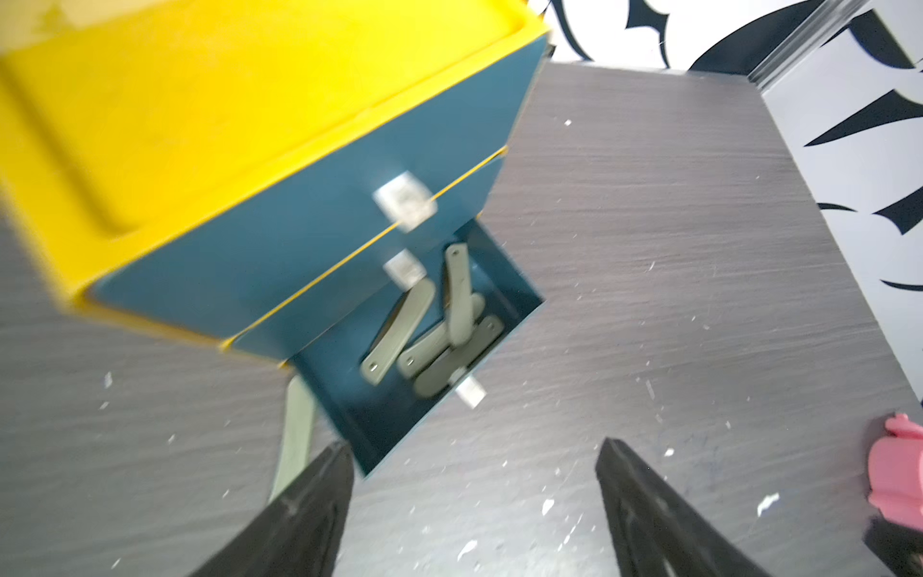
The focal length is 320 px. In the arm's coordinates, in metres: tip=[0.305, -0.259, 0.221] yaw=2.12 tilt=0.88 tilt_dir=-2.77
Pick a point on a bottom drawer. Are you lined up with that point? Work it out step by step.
Bottom drawer: pixel (380, 429)
Going straight down, the gripper lands at: (419, 434)
Error right in the picture ≈ -0.034 m
Error up in the picture ≈ 0.004 m
Picture right, in the arm's axes = (cos(yaw), sin(yaw)) = (cos(2.12), sin(2.12)) = (-0.522, 0.853)
Picture up, in the arm's axes = (-sin(yaw), cos(yaw)) = (-0.853, -0.522)
Move = error right × picture right + error up × picture up = -0.034 × (-0.522, 0.853) + 0.004 × (-0.853, -0.522) = (0.014, -0.031) m
Target = tip + move = (0.305, -0.259) + (0.014, -0.031) = (0.319, -0.290) m
Length of the move = √(0.014² + (-0.031)²) = 0.034 m
Lined up (within 0.02 m)? 0.034 ≥ 0.02, so no
